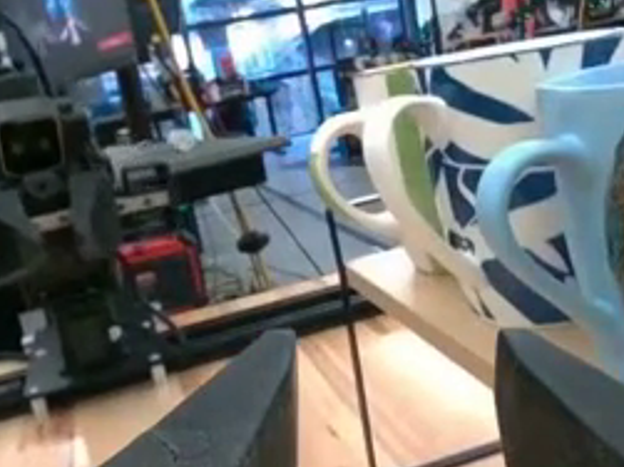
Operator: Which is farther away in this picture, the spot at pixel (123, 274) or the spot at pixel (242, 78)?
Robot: The spot at pixel (242, 78).
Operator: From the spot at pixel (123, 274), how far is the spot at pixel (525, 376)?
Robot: ~679 millimetres.
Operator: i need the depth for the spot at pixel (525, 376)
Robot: ~92 millimetres.
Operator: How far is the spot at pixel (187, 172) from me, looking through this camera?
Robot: ~1172 millimetres.
